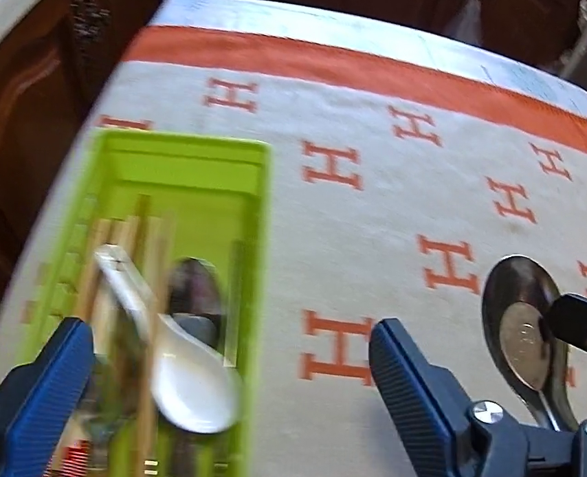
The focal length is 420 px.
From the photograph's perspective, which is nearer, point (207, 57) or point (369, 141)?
point (369, 141)

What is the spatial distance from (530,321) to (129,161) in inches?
10.28

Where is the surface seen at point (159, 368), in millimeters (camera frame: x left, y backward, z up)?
(69, -208, -69)

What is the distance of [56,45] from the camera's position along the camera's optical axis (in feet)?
1.445

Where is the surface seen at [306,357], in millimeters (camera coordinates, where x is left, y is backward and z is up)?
(-9, -247, -71)

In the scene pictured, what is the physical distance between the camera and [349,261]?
289 millimetres

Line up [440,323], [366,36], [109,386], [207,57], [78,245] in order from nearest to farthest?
[109,386]
[78,245]
[440,323]
[207,57]
[366,36]

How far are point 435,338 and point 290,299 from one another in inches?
4.02

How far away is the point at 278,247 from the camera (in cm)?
28.6

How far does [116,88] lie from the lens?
34.8 centimetres

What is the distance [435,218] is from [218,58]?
25.9cm

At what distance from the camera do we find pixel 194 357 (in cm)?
21.8

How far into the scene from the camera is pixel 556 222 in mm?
351

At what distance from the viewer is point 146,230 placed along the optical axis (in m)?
0.269

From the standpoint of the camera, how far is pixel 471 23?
86.9 centimetres

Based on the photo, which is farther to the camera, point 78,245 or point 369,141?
point 369,141

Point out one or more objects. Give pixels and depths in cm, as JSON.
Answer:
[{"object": "white ceramic spoon", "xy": [191, 385], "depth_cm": 20.9}, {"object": "green utensil tray", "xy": [119, 168], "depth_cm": 27.9}, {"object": "steel spoon", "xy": [521, 299], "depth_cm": 15.9}, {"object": "metal spoon", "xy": [198, 292], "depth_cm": 22.6}]

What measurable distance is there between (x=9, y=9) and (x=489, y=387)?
1.656ft
